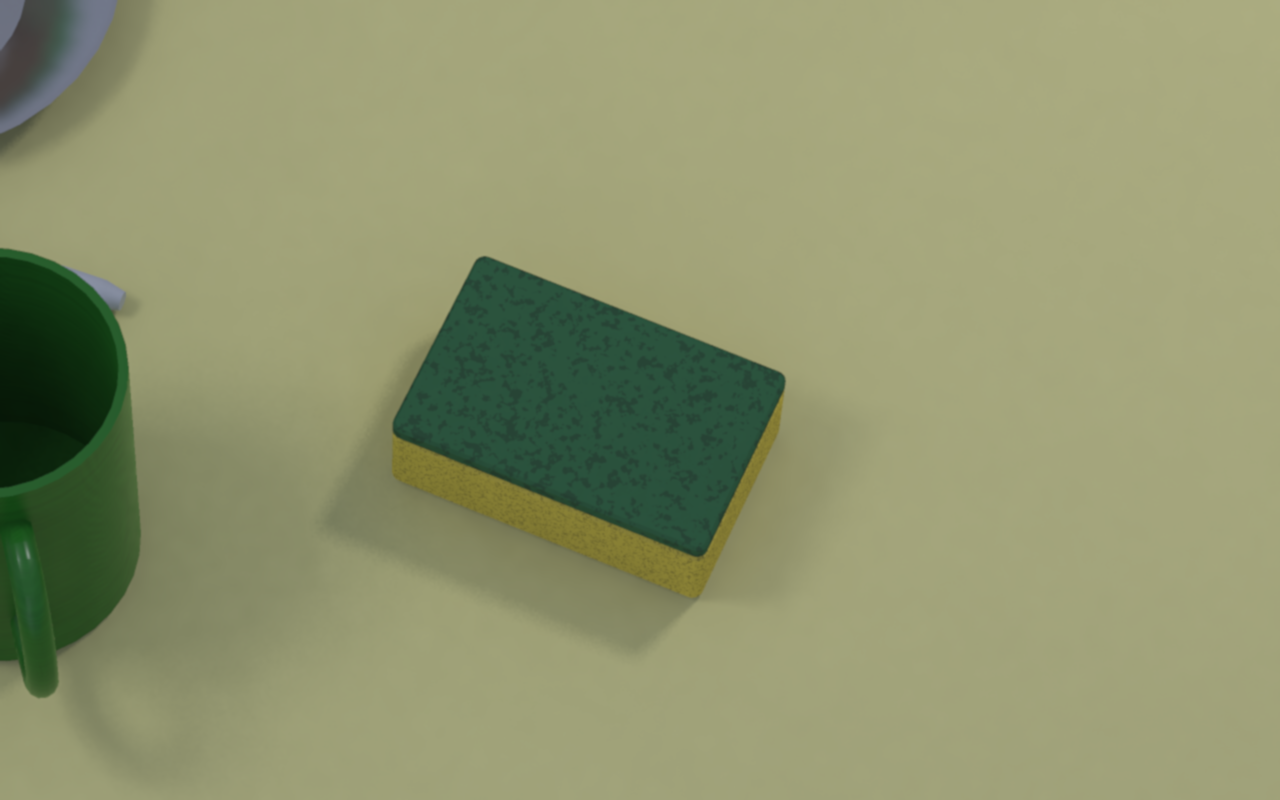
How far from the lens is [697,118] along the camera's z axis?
1888mm

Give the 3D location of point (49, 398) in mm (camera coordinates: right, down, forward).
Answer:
(-184, 0, 1798)

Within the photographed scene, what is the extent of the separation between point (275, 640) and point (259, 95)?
199 mm

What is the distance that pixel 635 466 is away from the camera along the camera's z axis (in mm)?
1785

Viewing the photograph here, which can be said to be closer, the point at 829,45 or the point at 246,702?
the point at 246,702

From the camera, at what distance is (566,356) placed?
1.803 m

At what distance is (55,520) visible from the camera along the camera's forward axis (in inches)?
67.35

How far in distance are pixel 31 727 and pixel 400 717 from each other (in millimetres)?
114

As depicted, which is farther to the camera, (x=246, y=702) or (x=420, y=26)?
(x=420, y=26)

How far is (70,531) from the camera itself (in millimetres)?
1722

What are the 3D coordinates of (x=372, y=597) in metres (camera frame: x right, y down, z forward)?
(-0.084, 0.062, 1.799)

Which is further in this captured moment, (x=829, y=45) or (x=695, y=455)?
(x=829, y=45)

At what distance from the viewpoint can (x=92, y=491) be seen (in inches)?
67.46

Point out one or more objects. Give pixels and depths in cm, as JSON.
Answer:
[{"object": "mug", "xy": [42, 427], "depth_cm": 181.6}]

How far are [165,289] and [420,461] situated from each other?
0.366 ft

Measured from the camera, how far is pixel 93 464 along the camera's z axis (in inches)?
66.95

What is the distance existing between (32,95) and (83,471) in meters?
0.204

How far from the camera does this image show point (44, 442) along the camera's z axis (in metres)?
1.814
